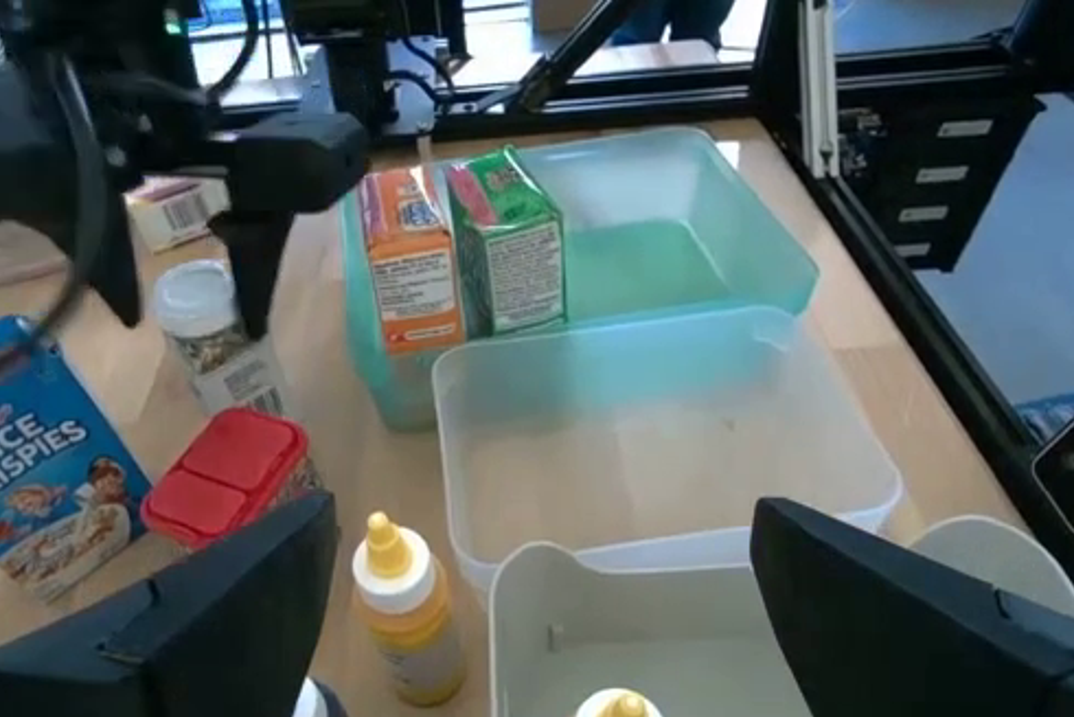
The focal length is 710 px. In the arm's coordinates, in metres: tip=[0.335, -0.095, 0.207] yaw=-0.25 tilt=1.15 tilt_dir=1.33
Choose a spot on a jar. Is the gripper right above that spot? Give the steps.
Jar: pixel (198, 329)
Spot straight below the gripper: below the image
Offset right in the image ≈ -0.144 m
Offset up in the image ≈ 0.196 m
Image right, in the arm's axes = (cos(yaw), sin(yaw)) = (cos(-0.25), sin(-0.25)) = (0.969, -0.247)
Image up, in the arm's axes = (-sin(yaw), cos(yaw)) = (0.247, 0.969)
Move = offset right * image right + offset up * image up = -0.144 * (0.969, -0.247) + 0.196 * (0.247, 0.969) = (-0.091, 0.225) m
Target = tip + move = (0.335, -0.095) + (-0.091, 0.225) = (0.244, 0.130) m
Length of the move = sqrt((-0.091)^2 + 0.225^2) = 0.243 m
Lined up (within 0.02 m)? 0.243 >= 0.02, so no
